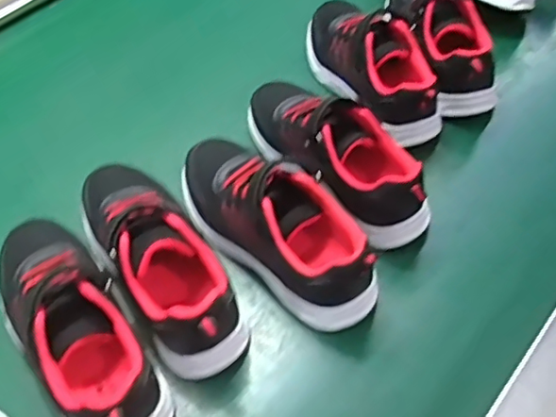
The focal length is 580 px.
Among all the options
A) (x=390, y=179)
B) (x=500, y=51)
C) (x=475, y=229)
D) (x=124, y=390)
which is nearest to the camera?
(x=124, y=390)

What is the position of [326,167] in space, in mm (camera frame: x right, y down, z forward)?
(45, -38, 546)

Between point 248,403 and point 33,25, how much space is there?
2.238 feet

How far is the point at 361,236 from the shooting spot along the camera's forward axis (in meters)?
0.477

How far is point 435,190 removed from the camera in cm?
61.4

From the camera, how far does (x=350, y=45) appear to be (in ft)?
2.139

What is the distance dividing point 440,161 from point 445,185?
0.038m

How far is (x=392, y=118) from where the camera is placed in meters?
0.635

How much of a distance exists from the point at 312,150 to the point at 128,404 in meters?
0.281

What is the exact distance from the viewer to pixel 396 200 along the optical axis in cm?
51.1

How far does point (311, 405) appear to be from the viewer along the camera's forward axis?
47.4cm

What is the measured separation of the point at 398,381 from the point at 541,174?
0.983 feet

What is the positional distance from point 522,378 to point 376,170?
0.754 feet

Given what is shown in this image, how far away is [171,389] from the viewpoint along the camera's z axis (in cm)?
47.8

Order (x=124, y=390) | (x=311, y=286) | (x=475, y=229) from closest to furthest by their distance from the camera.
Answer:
(x=124, y=390), (x=311, y=286), (x=475, y=229)

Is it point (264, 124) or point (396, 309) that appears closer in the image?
point (396, 309)

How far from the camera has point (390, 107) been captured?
63.3 cm

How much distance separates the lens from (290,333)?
507 mm

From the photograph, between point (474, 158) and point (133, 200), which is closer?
point (133, 200)

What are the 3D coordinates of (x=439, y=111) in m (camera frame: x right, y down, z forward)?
(0.179, -0.107, 0.650)

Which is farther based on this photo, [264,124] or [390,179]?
[264,124]

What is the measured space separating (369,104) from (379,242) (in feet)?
0.591

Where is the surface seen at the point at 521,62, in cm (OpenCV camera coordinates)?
(32.4, -19.4, 78.0)
